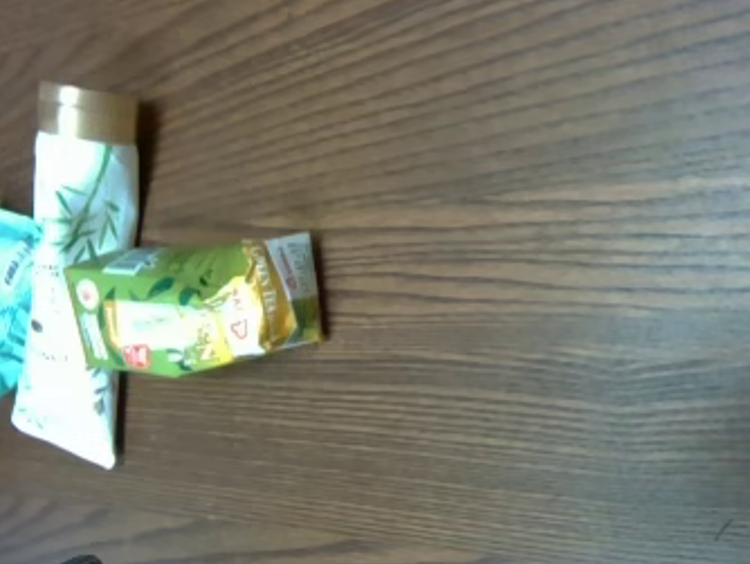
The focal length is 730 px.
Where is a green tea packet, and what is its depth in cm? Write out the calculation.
Position in the image: (185, 311)
Edges: (189, 248), (199, 369)
Size in pixels = sqrt((199 - 189)^2 + (369 - 248)^2) = 121 px
Actual size ≈ 6.2 cm
Distance from the camera = focal length * actual size / size in pixels = 730 * 6.2 / 121 = 37.4 cm
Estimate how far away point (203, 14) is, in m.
0.390
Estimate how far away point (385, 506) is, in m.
0.357
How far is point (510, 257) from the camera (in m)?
0.323
